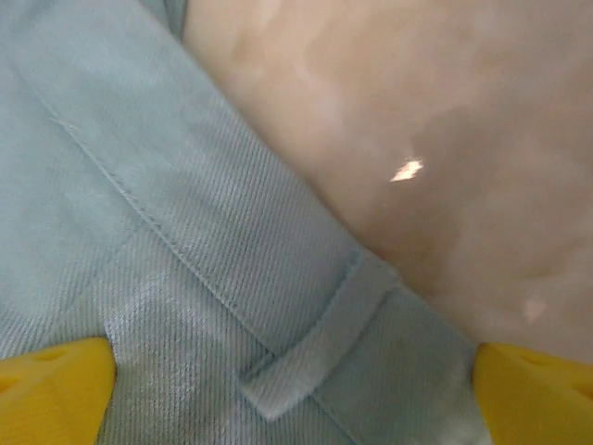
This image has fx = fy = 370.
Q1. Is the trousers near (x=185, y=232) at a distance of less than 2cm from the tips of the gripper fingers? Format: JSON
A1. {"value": false}

